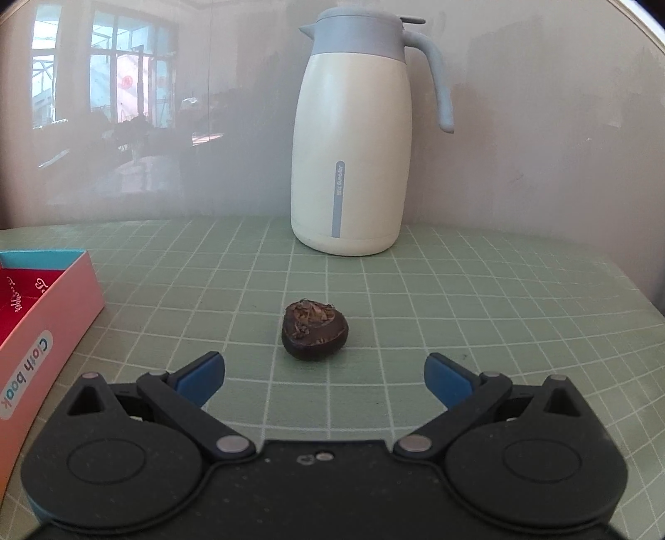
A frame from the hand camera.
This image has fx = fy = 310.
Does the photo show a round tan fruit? No
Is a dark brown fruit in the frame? Yes
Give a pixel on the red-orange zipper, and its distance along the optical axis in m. No red-orange zipper in view, so I can't say.
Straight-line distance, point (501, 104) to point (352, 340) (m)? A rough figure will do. Around 0.39 m, point to point.
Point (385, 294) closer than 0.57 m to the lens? Yes
